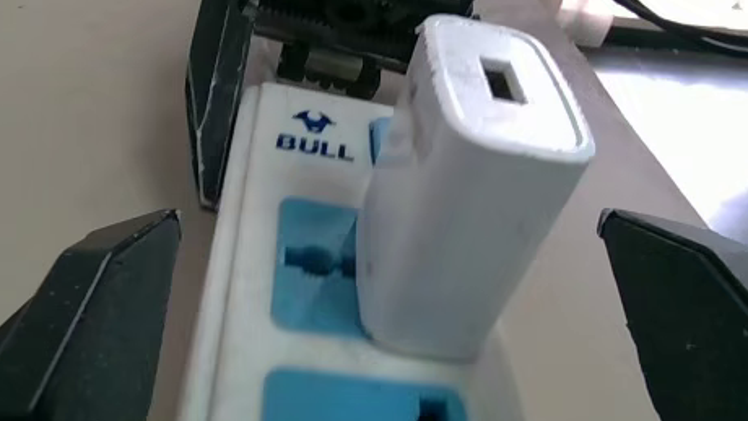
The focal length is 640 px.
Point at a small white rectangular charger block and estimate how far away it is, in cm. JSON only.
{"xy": [485, 153], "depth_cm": 8.8}
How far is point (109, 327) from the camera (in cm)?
7.5
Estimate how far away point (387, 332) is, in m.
0.107
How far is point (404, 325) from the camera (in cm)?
10.6
